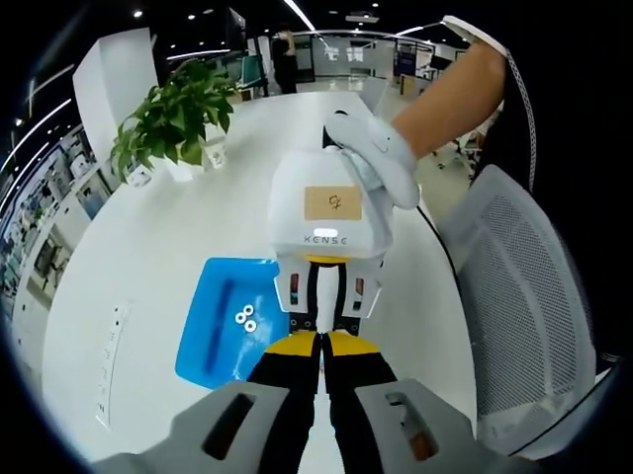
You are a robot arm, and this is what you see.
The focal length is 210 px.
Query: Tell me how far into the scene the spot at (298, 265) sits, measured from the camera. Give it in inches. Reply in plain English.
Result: Somewhere near 6.4 in.
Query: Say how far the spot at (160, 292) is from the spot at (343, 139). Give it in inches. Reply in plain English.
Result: 14.7 in or so.
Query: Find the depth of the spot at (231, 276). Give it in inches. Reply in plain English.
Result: Depth: 11.1 in.
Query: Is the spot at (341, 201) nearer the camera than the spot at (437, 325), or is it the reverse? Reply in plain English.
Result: The spot at (341, 201).
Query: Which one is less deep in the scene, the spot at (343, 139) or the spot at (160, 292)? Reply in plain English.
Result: The spot at (343, 139), by the look of it.
